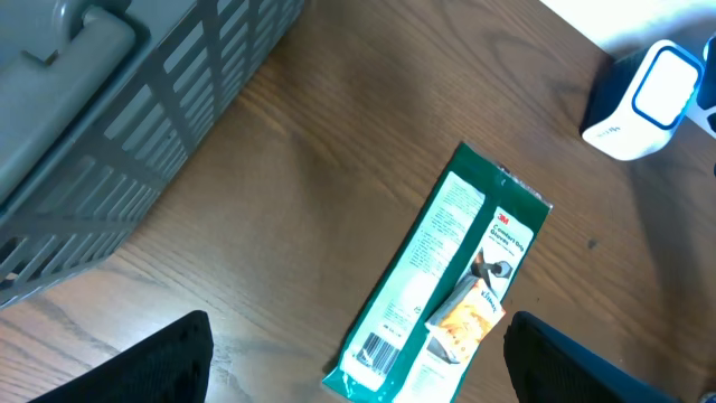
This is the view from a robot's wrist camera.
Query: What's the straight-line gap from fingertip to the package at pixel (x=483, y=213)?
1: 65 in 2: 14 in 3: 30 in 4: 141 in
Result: 2
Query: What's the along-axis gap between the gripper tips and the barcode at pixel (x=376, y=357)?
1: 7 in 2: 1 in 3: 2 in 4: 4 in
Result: 1
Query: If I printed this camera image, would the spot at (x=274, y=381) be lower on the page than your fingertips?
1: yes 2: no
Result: 1
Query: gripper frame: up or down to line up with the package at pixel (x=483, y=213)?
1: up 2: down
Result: 2
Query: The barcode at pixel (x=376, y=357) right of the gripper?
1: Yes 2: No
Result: 1
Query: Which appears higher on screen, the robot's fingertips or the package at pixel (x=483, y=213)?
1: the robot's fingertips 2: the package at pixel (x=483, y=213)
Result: 2
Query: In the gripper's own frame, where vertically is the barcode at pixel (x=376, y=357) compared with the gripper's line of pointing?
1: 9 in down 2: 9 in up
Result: 1
